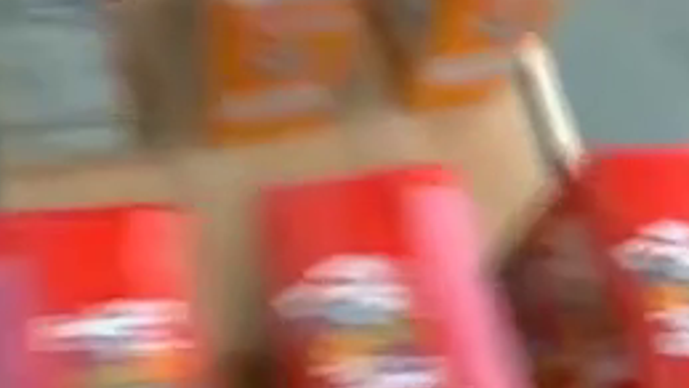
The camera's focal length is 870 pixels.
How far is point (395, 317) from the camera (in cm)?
15.9
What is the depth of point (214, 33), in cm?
23.9
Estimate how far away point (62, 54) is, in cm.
23.0
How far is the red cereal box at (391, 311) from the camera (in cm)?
16.7
